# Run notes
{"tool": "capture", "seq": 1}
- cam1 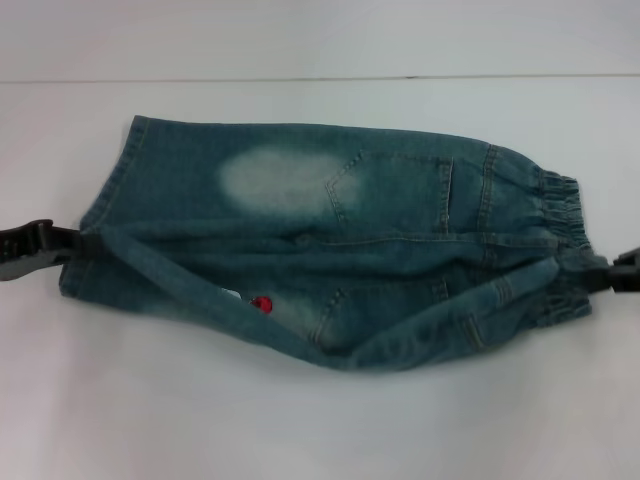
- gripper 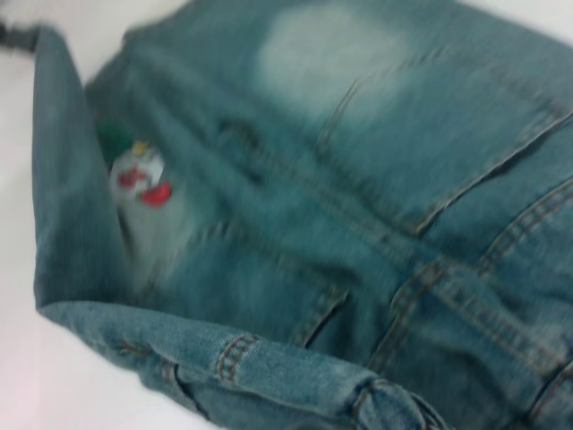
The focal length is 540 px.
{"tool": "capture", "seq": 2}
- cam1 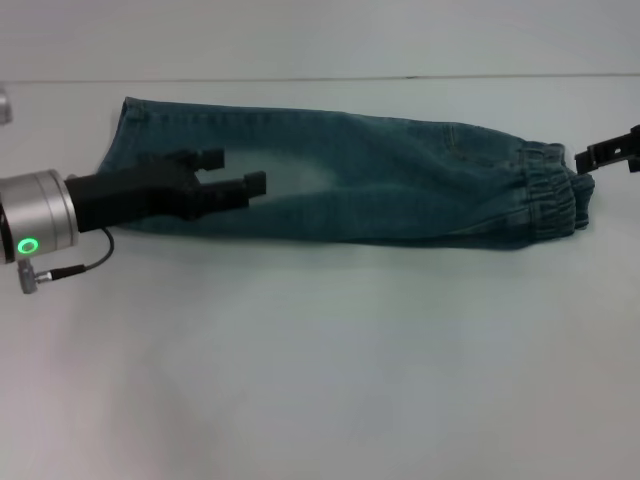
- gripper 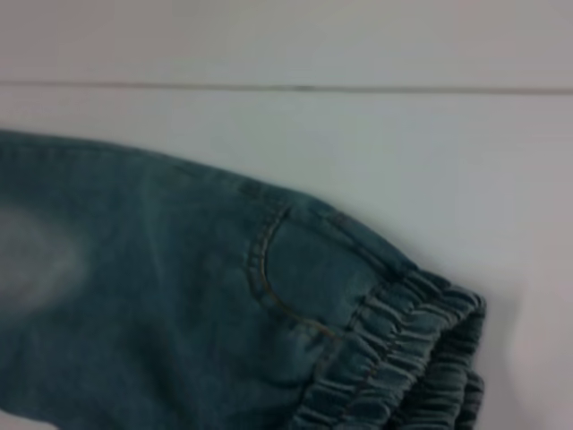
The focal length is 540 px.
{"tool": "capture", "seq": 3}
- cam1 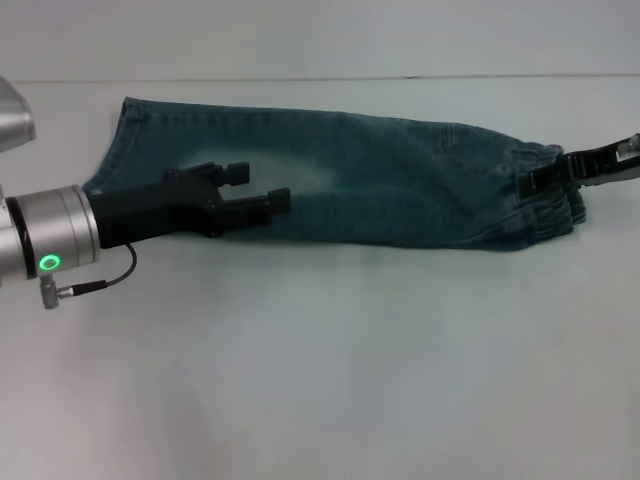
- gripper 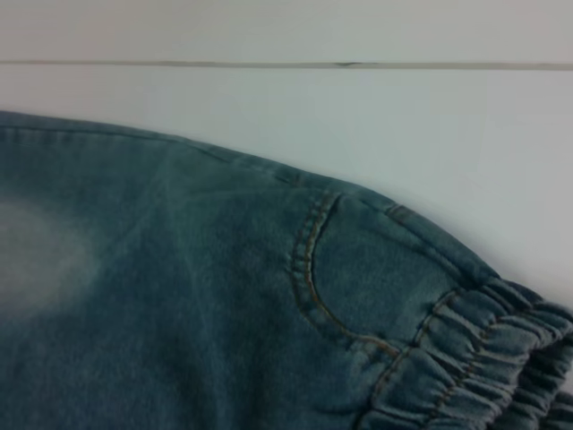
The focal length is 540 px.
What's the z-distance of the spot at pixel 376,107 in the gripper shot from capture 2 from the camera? 372 millimetres
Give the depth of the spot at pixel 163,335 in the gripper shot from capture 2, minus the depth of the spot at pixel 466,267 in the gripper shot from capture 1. 57 millimetres
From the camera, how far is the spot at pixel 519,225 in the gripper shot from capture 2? 299 millimetres
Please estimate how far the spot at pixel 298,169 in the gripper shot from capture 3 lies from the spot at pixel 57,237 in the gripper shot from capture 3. 168 millimetres
